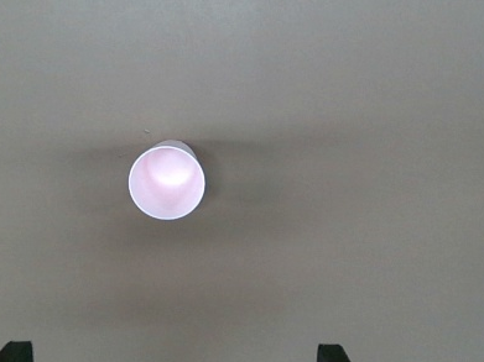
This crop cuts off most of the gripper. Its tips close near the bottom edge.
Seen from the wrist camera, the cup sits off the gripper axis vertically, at 0.8 in up.
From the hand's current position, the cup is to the left.
